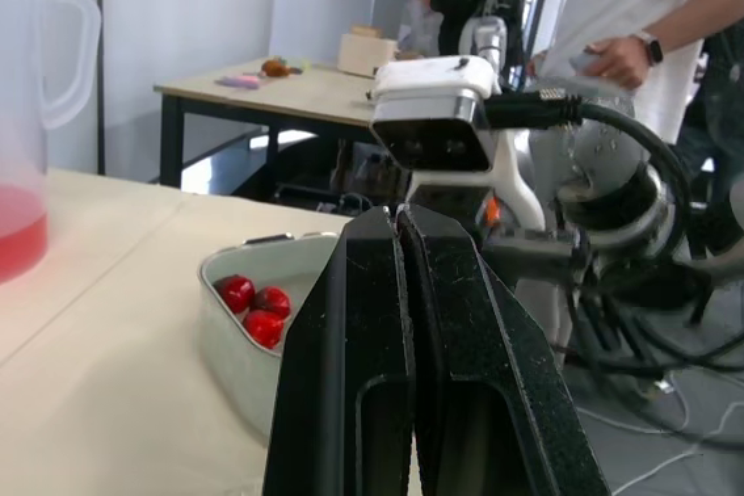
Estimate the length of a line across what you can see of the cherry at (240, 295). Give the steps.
Actual size ~ 2.6 cm
Edges: (228, 277), (248, 306)
Size in pixels = sqrt((248 - 228)**2 + (306 - 277)**2) = 35 px
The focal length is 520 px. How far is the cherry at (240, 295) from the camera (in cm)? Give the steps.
Depth = focal length * actual size / size in pixels = 520 * 2.6 / 35 = 38.6 cm
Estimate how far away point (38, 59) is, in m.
0.46
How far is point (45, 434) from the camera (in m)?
0.31
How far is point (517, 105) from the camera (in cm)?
18.9
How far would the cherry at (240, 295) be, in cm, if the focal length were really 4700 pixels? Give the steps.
Depth = focal length * actual size / size in pixels = 4700 * 2.6 / 35 = 349.1 cm
